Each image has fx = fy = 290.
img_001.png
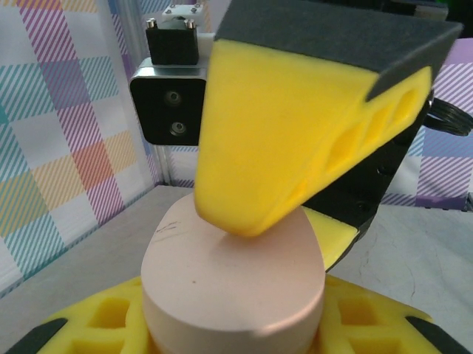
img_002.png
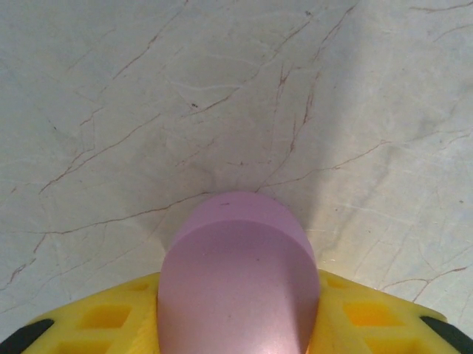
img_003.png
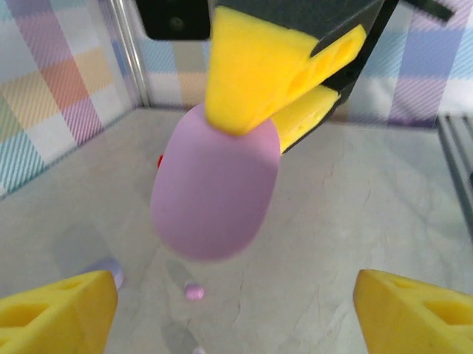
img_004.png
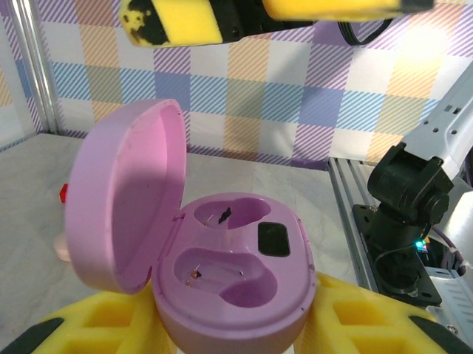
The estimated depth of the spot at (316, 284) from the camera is 7.0 cm.
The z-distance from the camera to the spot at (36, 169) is 56.9 cm.
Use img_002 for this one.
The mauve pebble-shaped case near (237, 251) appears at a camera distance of 6.3 cm.
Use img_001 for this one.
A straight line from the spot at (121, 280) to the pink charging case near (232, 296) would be 47.5 cm long.
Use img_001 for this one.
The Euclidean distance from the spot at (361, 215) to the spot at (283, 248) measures 7.7 cm.
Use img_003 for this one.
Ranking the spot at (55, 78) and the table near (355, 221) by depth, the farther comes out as the spot at (55, 78).
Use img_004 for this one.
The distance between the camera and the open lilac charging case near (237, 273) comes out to 6.9 cm.
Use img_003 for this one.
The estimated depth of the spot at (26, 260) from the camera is 39.0 cm.
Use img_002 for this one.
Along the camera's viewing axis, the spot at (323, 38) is 7.3 cm out.
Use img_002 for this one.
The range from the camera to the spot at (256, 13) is 7.2 cm.
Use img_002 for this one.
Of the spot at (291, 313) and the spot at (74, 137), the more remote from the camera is the spot at (74, 137).
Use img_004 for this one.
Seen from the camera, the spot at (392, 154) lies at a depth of 37.1 cm.
